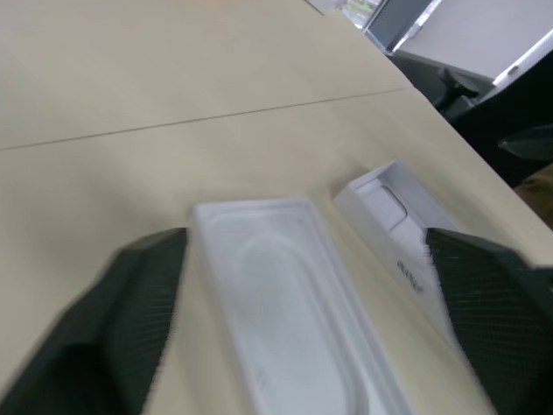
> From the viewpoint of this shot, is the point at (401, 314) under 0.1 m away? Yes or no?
no
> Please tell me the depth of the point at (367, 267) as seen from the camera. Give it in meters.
0.290
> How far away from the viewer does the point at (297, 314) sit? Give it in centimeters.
22.9
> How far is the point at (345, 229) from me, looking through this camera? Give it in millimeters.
300
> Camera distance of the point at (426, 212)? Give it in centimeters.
38.3
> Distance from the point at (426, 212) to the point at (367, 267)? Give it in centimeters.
13.6
